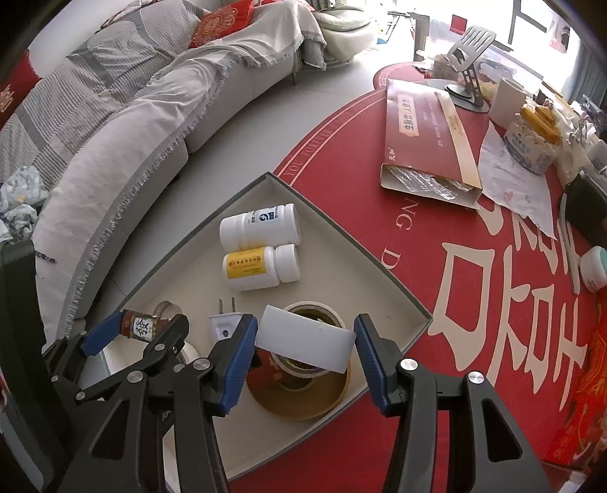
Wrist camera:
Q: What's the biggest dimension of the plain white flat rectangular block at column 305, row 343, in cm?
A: 4.9 centimeters
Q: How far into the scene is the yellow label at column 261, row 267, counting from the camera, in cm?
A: 18.0 centimeters
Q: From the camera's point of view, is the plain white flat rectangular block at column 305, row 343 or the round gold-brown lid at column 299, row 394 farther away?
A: the round gold-brown lid
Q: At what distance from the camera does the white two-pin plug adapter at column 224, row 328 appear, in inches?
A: 7.0 inches
